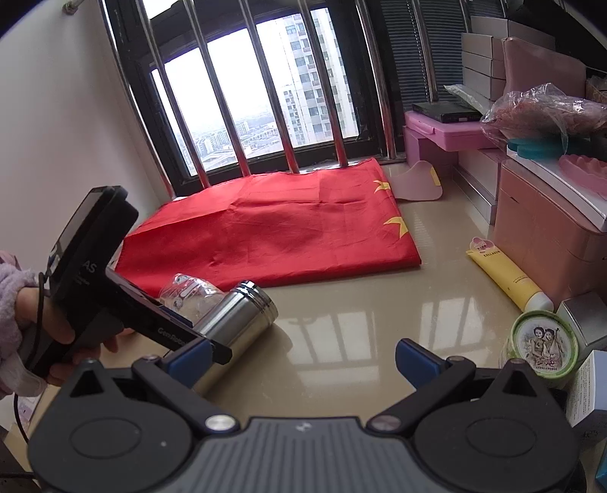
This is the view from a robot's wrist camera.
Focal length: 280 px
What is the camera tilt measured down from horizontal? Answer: 33 degrees
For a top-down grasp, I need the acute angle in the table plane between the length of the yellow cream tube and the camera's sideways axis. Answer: 90 degrees
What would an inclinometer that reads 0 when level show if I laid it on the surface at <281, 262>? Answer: 8 degrees
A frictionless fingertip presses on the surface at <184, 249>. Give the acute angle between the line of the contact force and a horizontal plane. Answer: 72 degrees
